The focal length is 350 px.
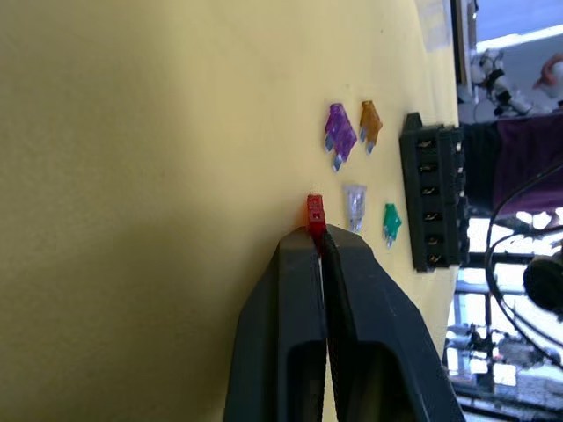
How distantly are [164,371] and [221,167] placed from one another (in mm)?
44

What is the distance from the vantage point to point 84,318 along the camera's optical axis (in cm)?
5.6

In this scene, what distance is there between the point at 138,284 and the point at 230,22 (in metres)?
0.065

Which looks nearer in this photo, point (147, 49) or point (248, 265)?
point (147, 49)

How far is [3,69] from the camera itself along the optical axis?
0.047 meters

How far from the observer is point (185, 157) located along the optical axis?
0.230 feet

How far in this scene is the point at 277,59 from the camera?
0.101 metres

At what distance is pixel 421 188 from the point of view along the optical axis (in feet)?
0.716

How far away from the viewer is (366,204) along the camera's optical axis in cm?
15.6

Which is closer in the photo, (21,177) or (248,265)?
(21,177)

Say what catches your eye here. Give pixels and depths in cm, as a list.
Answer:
- red fuse [316, 212]: 10.4 cm

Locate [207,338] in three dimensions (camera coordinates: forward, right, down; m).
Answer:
(0.074, -0.016, 0.028)

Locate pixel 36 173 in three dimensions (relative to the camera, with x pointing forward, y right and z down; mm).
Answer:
(49, -35, -5)

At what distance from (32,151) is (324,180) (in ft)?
0.290

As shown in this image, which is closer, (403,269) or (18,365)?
(18,365)

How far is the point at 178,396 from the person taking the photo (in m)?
0.068

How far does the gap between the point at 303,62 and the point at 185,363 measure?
9.5 centimetres

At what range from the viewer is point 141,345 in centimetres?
6.3
